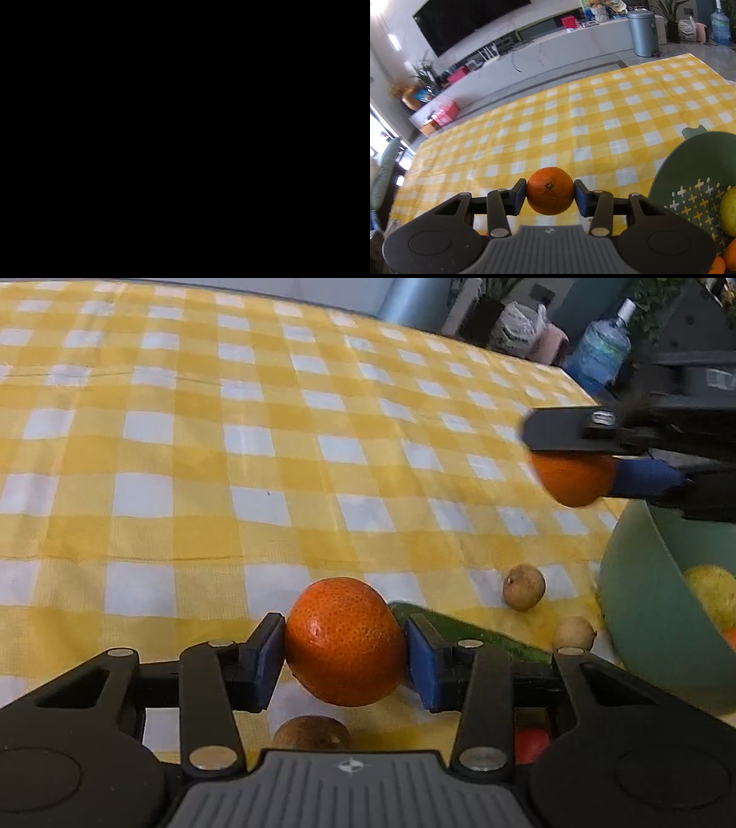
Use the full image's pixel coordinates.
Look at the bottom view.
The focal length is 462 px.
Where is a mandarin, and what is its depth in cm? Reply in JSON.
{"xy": [345, 641], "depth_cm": 12.5}
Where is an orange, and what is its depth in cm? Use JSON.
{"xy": [571, 479], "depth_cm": 16.3}
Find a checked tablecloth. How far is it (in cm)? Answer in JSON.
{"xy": [164, 450], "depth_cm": 24.0}
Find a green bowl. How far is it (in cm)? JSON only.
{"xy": [657, 622], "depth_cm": 21.3}
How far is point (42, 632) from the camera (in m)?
0.147
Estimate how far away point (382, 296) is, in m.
1.627
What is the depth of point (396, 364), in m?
0.428
